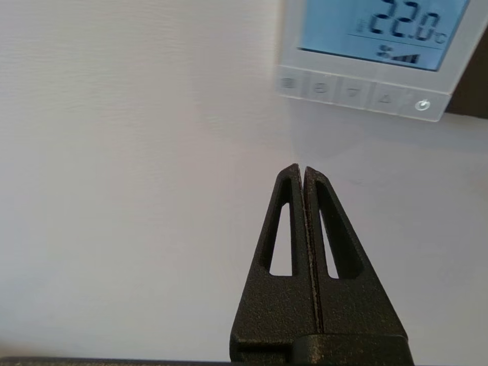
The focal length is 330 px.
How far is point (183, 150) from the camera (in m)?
0.223
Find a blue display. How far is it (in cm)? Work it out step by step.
Position in the image: (397, 32)
Endpoints: (302, 35), (453, 35)
Apparent span = 453 - 302 = 151 px
True span ~ 6.4 cm
Distance from the camera = focal length * true span / apparent span = 330 * 6.4 / 151 = 14.0 cm
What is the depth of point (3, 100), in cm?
20.9
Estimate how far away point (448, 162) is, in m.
0.200
